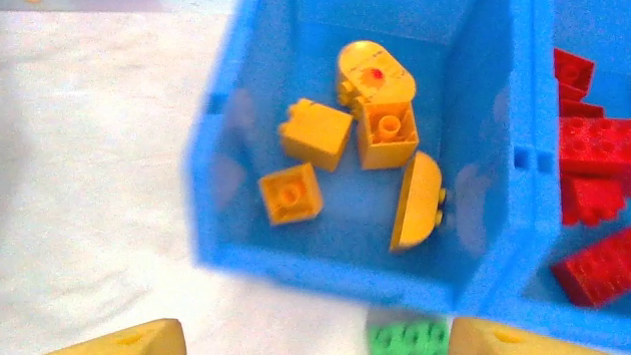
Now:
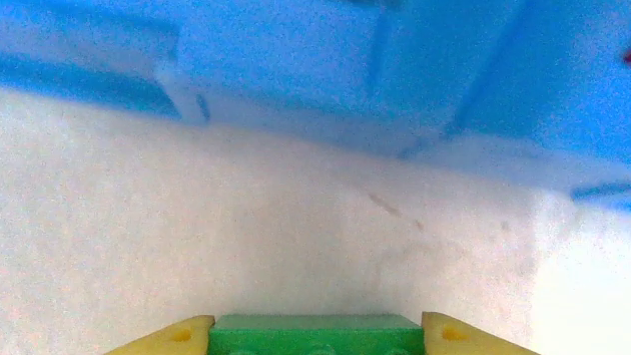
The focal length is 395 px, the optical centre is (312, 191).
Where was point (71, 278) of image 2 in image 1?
[308, 340]
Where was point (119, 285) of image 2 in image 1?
[327, 344]
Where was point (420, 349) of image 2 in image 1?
on the gripper
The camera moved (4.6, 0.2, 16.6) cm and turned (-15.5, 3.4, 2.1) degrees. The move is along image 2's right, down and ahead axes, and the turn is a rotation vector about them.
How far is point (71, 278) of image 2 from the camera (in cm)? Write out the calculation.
Match in image 1: (308, 340)
Lens distortion: small
Corrected for the turn = (308, 340) rotated by (15.5, -3.4, -2.1) degrees = (289, 227)
Disparity in x = 289 - 71 = 218 px
Pixels from centre = 289 - 312 = -23 px
Depth = (focal length × move right - pixels from centre × move ahead) / disparity = (395 × 4.6 - (-23) × 16.6) / 218 = (1817 - (-381.8)) / 218 = 2198.8 / 218 = 10.1 cm
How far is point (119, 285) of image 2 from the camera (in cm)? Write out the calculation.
Match in image 1: (327, 344)
Lens distortion: small
Corrected for the turn = (327, 344) rotated by (15.5, -3.4, -2.1) degrees = (307, 230)
Disparity in x = 307 - 119 = 188 px
Pixels from centre = 307 - 312 = -5 px
Depth = (focal length × move right - pixels from centre × move ahead) / disparity = (395 × 4.6 - (-5) × 16.6) / 188 = (1817 - (-83)) / 188 = 1900 / 188 = 10.1 cm
